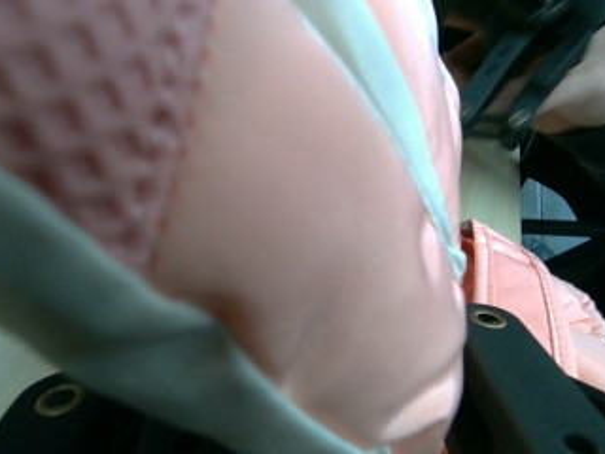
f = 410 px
Looking at this photo, what's the depth of point (392,360), in cm?
6 cm
How far is point (541,67) from where the picture was taken, in cm?
16 cm
What distance separates point (530,48) from the camera, in cm?
16 cm
i need the depth for point (443,331)
Give it in cm.
7 cm
Between point (530,48) and point (392,360), what's the distance, in cm?
16 cm
